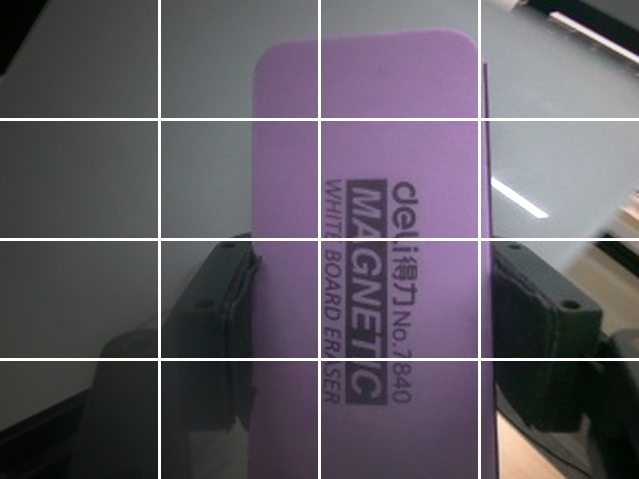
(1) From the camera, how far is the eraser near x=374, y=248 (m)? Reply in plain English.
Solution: The picture puts the eraser near x=374, y=248 at a depth of 0.086 metres.
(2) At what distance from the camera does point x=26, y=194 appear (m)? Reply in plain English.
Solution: Point x=26, y=194 sits 0.179 metres from the camera.
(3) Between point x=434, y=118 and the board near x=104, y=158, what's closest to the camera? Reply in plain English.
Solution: In the comparison between point x=434, y=118 and the board near x=104, y=158, the closer to the camera is point x=434, y=118.
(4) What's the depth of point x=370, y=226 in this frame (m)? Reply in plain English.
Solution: The camera sees point x=370, y=226 at a depth of 0.086 metres.
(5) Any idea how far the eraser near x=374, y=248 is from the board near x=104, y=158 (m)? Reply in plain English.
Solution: A string stretched from the eraser near x=374, y=248 to the board near x=104, y=158 would measure 0.128 metres.
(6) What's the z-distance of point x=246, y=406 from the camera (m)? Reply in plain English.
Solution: The camera sees point x=246, y=406 at a depth of 0.084 metres.
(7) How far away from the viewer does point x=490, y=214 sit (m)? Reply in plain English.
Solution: The camera sees point x=490, y=214 at a depth of 0.083 metres.
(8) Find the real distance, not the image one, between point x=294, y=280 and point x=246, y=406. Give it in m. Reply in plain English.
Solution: The vector from point x=294, y=280 to point x=246, y=406 has a length of 0.026 metres.
